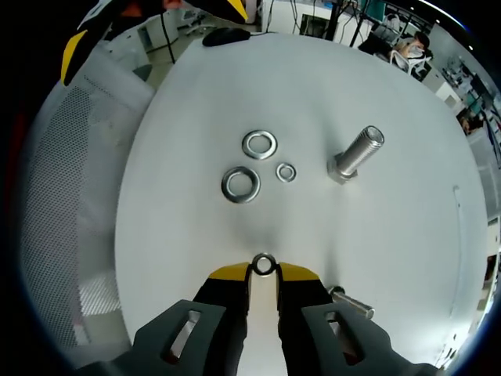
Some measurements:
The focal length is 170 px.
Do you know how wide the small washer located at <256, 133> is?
around 35 mm
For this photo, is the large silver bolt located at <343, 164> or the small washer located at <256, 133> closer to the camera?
the large silver bolt
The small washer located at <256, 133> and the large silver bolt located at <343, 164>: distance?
around 93 mm
